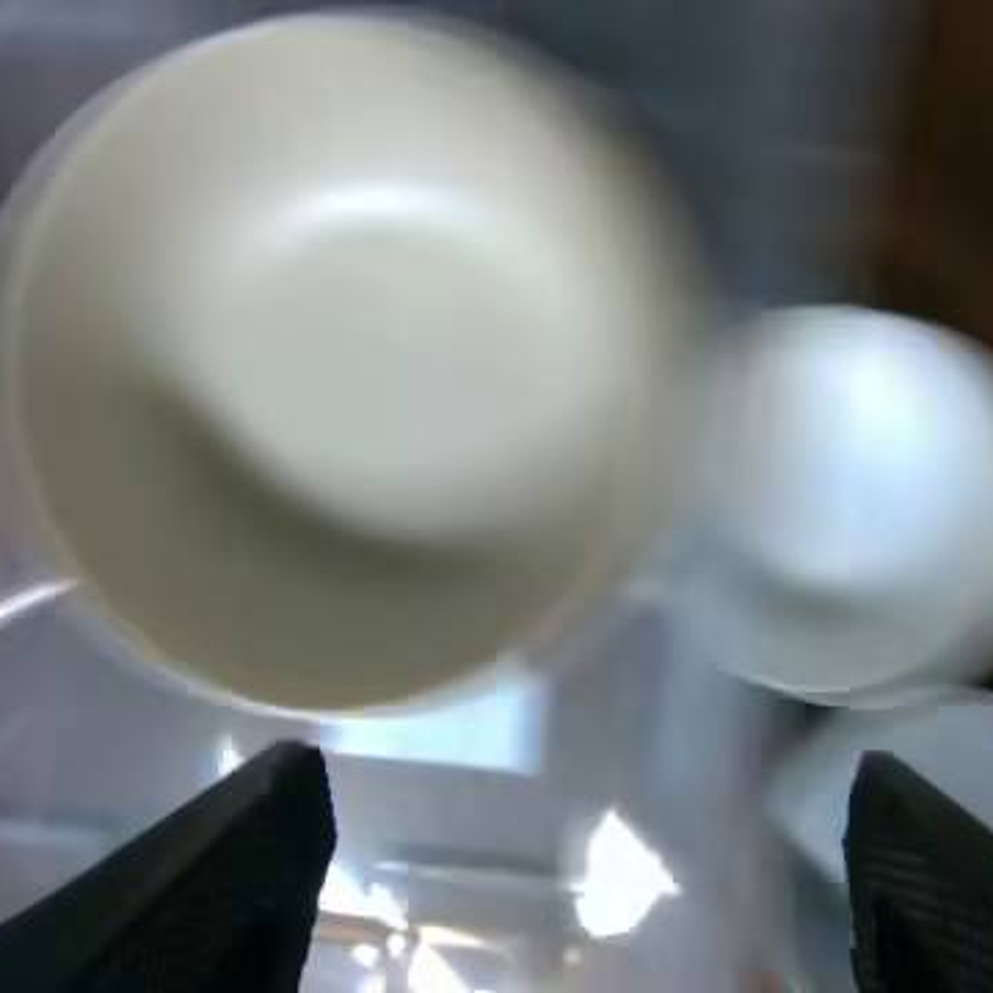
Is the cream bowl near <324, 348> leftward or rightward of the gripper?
left

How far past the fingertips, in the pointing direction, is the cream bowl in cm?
20.3 cm

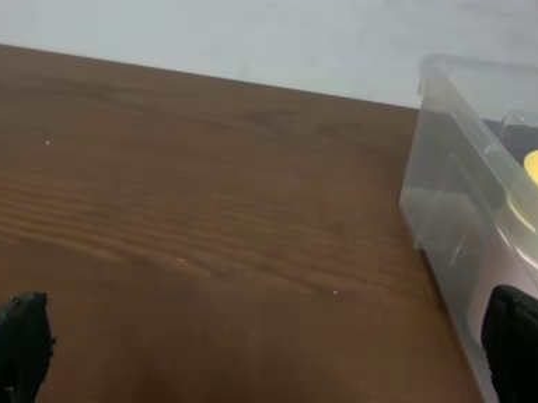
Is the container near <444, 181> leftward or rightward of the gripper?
right

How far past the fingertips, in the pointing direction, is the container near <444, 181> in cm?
20.5 cm

